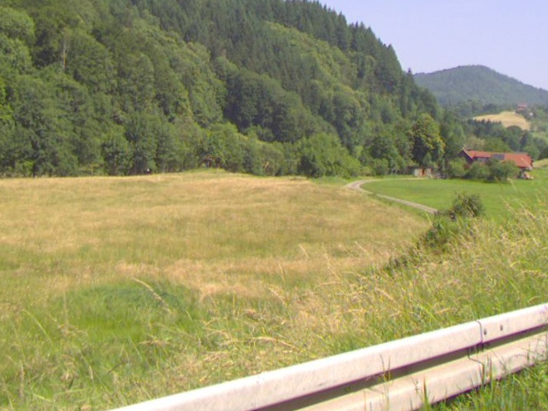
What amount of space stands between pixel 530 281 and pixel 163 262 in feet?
150

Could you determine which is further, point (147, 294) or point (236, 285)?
point (236, 285)

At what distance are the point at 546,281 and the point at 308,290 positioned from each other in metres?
38.4

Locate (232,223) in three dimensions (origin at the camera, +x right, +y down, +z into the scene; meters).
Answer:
(-3.98, 1.63, 75.81)

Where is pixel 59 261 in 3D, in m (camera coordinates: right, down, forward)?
(-13.07, 3.36, 49.35)

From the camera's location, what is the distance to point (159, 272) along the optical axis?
161ft

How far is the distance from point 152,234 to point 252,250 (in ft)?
26.0

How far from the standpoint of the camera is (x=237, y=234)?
70133 mm

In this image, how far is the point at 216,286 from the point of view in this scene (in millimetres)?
46465

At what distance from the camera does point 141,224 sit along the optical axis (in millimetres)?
69767

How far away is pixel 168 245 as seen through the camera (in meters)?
59.9

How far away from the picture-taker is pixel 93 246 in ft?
184

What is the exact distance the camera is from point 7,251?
51.0m

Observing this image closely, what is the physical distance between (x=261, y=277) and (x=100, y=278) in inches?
373

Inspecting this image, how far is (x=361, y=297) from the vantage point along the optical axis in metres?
44.3

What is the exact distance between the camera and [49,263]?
48900mm

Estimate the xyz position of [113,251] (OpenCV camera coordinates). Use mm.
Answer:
(-10870, 3070, 55323)

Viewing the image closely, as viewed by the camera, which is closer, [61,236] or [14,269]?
[14,269]

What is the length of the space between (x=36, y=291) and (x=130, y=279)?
653 cm

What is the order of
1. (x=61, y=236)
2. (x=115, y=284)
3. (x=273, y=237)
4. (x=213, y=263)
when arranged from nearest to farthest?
(x=115, y=284)
(x=213, y=263)
(x=61, y=236)
(x=273, y=237)

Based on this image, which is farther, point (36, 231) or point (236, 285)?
point (36, 231)

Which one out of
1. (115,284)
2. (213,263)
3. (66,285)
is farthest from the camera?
(213,263)

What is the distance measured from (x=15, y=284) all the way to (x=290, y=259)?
24784 mm
